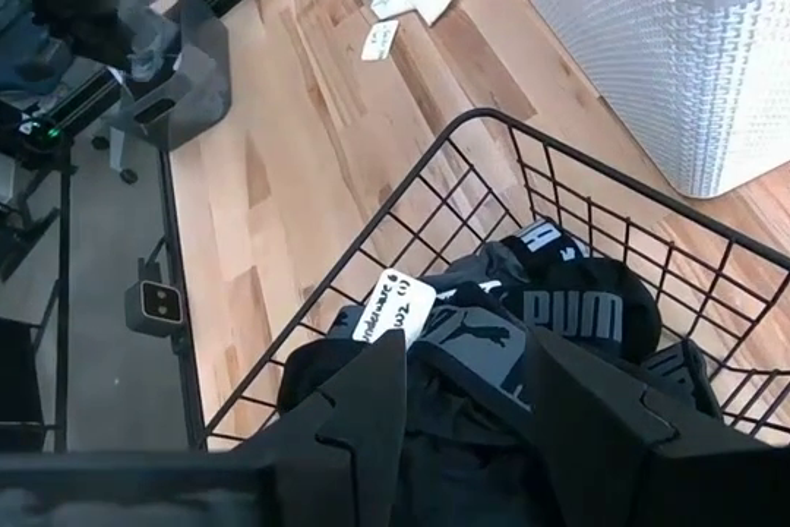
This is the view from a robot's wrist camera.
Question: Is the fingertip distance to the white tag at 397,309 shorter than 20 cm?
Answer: yes

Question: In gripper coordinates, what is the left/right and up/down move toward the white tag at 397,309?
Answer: left by 2.9 cm; down by 6.6 cm

